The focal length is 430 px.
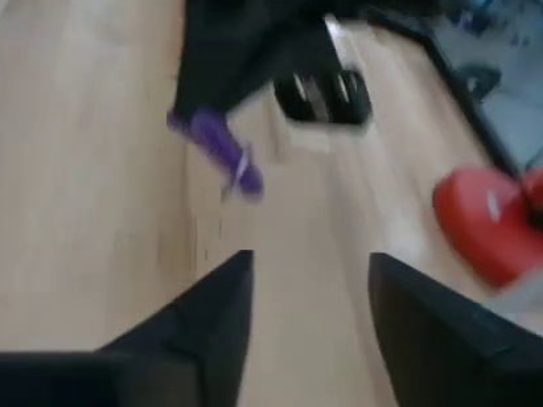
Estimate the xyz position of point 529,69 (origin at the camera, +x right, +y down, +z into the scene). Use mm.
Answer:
(2272, -1182, 3673)

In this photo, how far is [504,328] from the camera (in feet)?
0.219

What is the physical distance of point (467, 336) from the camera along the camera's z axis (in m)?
0.064

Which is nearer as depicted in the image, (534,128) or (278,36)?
(278,36)

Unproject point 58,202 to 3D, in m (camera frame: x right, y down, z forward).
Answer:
(-0.121, 0.000, 0.244)

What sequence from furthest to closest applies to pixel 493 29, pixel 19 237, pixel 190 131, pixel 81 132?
pixel 493 29 > pixel 81 132 > pixel 19 237 > pixel 190 131

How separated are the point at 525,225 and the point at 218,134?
36.2 cm

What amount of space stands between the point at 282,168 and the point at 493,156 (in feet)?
1.061

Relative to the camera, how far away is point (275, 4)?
17.2 centimetres

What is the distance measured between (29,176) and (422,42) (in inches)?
24.18

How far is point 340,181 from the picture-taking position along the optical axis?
0.369 metres

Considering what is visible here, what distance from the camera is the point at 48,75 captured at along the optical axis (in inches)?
11.69

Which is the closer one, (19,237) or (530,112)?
(19,237)

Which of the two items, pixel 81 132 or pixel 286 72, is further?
pixel 81 132

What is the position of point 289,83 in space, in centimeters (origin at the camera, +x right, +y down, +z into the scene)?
(1.1, -7.2, 25.6)

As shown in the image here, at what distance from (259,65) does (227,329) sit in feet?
0.441

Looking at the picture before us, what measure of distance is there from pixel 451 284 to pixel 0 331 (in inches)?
12.28

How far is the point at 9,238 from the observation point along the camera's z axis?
8.69 inches

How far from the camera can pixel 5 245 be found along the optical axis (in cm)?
21.8

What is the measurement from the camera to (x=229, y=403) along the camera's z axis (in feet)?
0.254

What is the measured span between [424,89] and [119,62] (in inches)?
15.89

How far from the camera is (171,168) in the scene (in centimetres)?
29.5

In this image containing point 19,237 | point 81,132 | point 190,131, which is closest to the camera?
point 190,131
